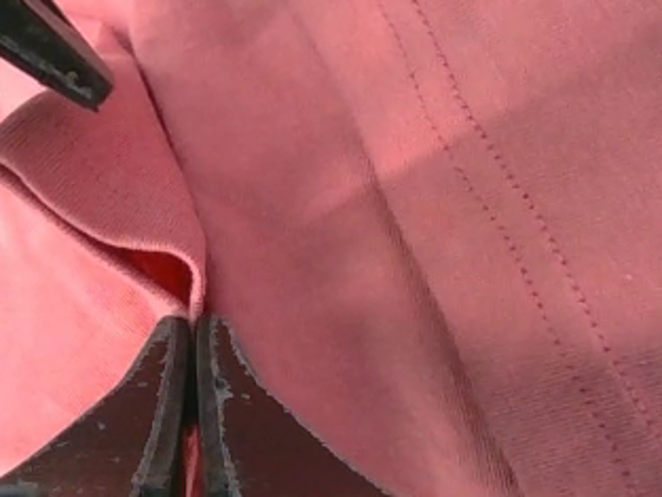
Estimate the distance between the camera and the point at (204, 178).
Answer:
Approximately 6.7 inches
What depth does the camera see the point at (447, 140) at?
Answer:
Approximately 5.5 inches
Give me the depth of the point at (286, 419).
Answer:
Approximately 3.9 inches
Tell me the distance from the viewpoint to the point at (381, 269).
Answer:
Approximately 6.1 inches
